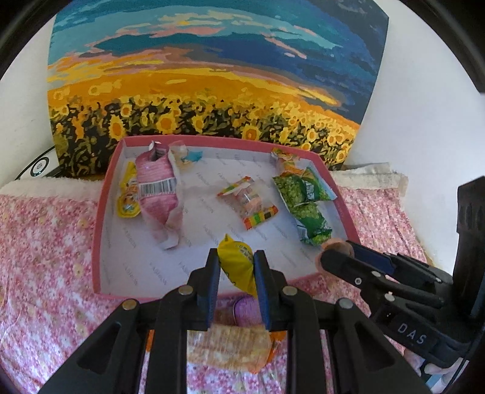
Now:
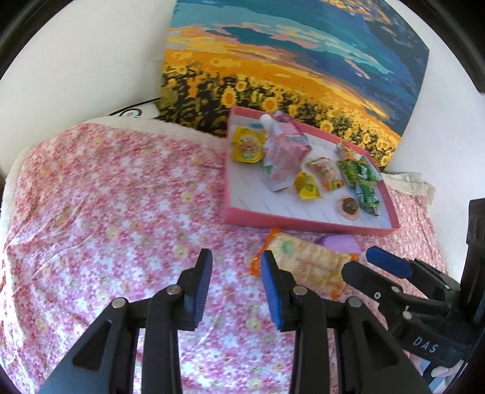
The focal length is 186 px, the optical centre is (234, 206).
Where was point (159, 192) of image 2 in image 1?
[56, 267]
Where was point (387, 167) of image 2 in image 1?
[346, 161]
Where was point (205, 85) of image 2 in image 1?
[89, 121]
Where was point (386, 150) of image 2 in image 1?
[341, 144]
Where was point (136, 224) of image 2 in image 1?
[45, 303]
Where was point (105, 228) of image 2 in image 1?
[27, 307]
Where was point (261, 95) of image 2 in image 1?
[152, 115]
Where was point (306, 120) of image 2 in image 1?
[219, 131]
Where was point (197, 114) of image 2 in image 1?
[90, 156]
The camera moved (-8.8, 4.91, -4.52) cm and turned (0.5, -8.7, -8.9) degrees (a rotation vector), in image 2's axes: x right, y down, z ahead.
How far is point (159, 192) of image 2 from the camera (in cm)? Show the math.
In image 1: (56, 267)
Lens distortion: too large to triangulate
Depth by eye: about 18.0 cm
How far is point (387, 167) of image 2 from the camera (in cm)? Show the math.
In image 1: (346, 161)
Lens distortion: too large to triangulate
Depth by eye: about 36.9 cm
